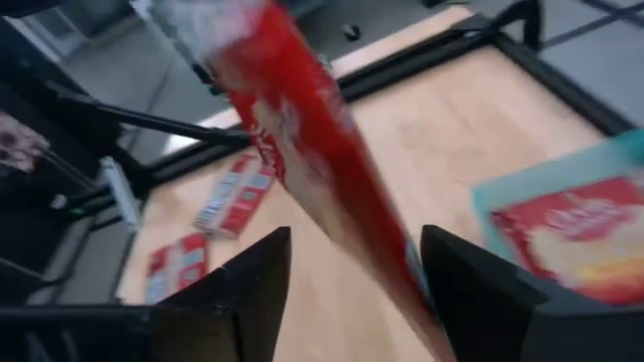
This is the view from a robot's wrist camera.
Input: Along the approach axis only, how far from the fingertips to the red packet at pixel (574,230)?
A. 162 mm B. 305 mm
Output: A.
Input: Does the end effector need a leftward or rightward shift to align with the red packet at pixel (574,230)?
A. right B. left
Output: A.
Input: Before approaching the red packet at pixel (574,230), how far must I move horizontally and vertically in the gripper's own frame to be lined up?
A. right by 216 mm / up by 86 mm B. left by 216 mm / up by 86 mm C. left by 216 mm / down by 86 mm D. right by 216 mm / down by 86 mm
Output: D.
